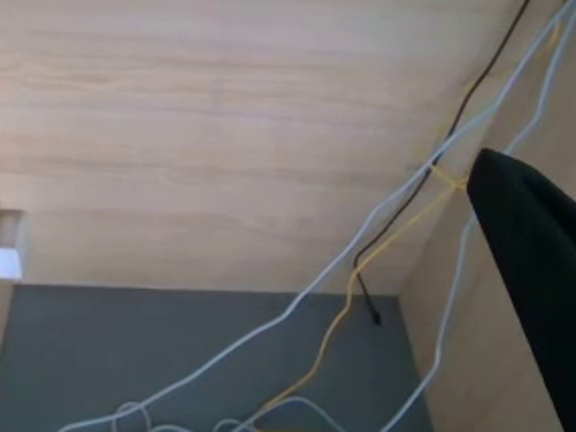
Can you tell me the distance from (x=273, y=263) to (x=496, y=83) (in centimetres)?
46.8

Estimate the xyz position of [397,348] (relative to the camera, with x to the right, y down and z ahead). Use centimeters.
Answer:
(18.6, 23.8, 123.4)

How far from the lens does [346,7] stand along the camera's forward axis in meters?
0.835

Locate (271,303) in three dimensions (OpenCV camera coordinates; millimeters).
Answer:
(-34, 164, 1227)

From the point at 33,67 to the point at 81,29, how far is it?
3.35 inches

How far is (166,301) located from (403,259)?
1.395 ft

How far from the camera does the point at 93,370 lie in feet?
3.545

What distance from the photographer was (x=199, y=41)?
82.8cm

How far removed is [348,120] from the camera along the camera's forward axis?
3.189 feet

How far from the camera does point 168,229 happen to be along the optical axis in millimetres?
1080

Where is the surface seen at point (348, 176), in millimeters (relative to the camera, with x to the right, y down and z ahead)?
(89, -58, 1057)

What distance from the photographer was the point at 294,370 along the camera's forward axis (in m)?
1.163

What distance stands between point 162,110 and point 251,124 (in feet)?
0.425

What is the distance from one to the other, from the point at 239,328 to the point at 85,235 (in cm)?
32.0

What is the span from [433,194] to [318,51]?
1.139 feet

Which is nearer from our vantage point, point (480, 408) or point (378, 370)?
point (480, 408)

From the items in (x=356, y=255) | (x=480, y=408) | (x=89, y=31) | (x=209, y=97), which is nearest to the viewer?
(x=89, y=31)

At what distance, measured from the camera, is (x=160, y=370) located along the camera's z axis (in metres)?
1.107

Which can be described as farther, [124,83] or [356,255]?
[356,255]

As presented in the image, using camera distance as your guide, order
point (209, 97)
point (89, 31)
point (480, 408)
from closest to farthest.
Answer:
point (89, 31)
point (209, 97)
point (480, 408)

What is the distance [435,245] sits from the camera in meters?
1.163

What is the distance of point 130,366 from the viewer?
1.100 meters

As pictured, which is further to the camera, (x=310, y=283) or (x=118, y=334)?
(x=310, y=283)
